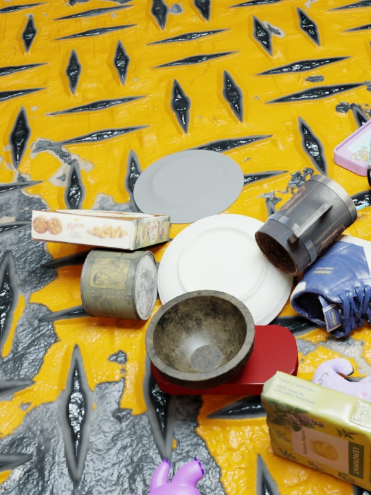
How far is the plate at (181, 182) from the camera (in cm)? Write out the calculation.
Edges: (135, 204), (241, 169)
True span ≈ 17.9 cm
Apparent span = √((241 − 135)² + (204 − 169)²) = 112 px
Focal length ≈ 630 px
Depth = focal length × true span ÷ apparent span = 630 × 17.9 ÷ 112 = 100.7 cm
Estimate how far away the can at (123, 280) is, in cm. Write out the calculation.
Edges: (80, 284), (157, 284)
True span ≈ 10.0 cm
Apparent span = 157 − 80 = 77 px
Depth = focal length × true span ÷ apparent span = 630 × 10.0 ÷ 77 = 81.8 cm
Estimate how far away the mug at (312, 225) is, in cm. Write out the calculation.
Edges: (268, 260), (343, 188)
True span ≈ 12.7 cm
Apparent span = √((343 − 268)² + (260 − 188)²) = 104 px
Depth = focal length × true span ÷ apparent span = 630 × 12.7 ÷ 104 = 76.9 cm
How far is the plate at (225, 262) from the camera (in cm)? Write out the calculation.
Edges: (158, 278), (293, 278)
True span ≈ 17.7 cm
Apparent span = 293 − 158 = 135 px
Depth = focal length × true span ÷ apparent span = 630 × 17.7 ÷ 135 = 82.6 cm
